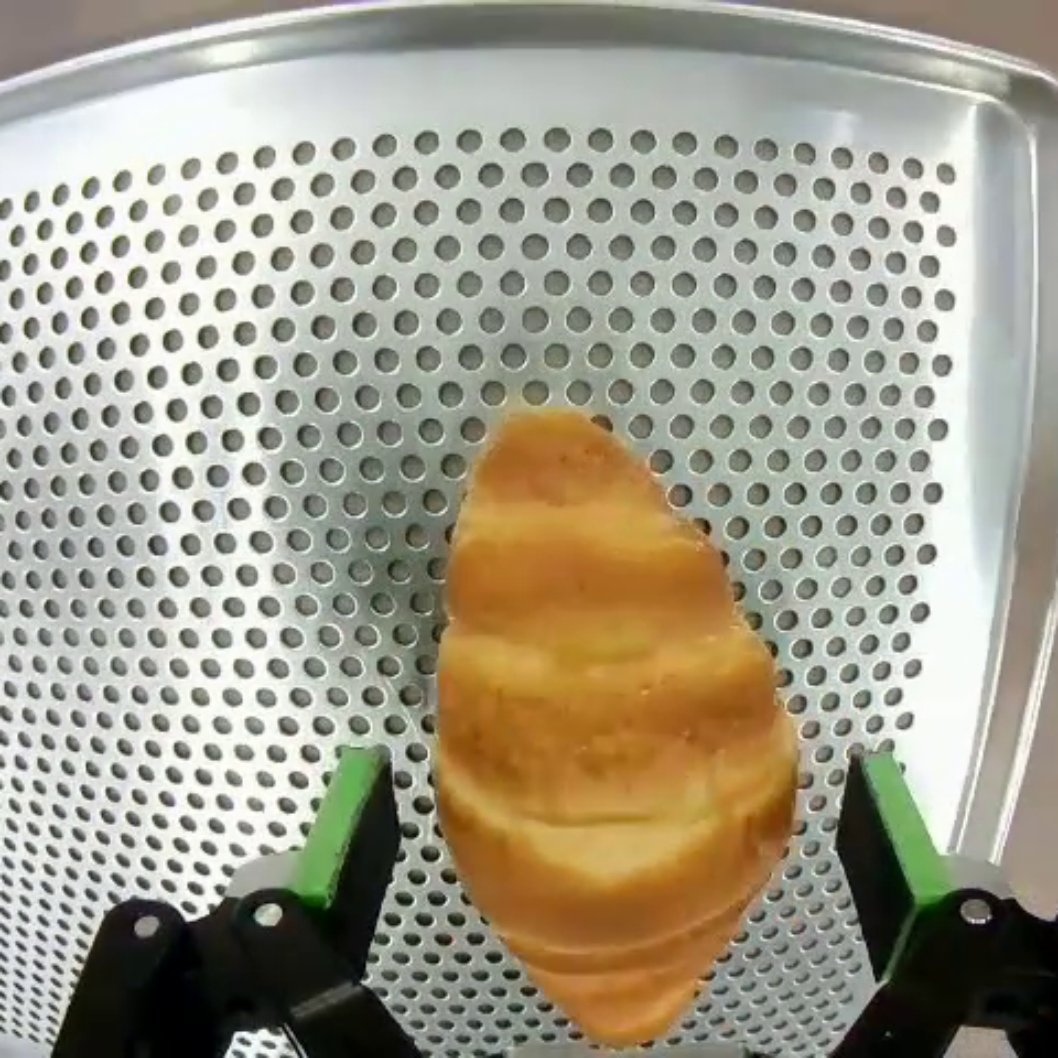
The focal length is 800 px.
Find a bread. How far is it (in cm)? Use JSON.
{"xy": [618, 748], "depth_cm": 12.1}
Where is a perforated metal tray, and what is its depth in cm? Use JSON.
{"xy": [245, 274], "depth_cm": 13.7}
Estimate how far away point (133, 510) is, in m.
0.147
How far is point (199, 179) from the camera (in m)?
0.130
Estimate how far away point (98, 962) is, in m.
0.071
